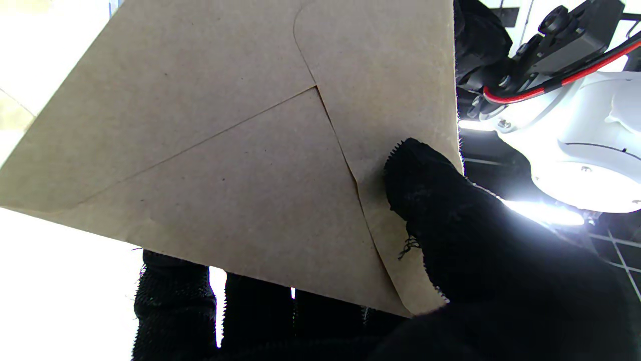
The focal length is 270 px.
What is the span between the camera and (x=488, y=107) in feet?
0.800

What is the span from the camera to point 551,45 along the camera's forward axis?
0.604 feet

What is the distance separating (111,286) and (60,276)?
0.065m

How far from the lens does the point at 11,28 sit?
0.835 feet

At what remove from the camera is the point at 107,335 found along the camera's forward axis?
0.379m

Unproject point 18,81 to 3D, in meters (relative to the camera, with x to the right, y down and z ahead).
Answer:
(-0.295, -0.098, 0.265)

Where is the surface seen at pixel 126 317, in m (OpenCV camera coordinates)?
(-0.277, 0.201, 0.397)

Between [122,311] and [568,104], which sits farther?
[122,311]

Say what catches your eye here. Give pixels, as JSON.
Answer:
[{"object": "envelope", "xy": [241, 165]}]

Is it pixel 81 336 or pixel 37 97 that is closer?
pixel 37 97

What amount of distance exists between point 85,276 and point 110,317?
77mm

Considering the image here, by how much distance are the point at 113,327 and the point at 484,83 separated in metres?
0.543

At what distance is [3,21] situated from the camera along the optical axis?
0.249 m

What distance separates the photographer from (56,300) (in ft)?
1.058

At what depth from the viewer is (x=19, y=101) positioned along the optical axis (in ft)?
0.877

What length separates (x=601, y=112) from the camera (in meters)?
0.200

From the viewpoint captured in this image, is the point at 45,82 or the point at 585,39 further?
the point at 45,82

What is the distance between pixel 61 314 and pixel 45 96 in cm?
25.7
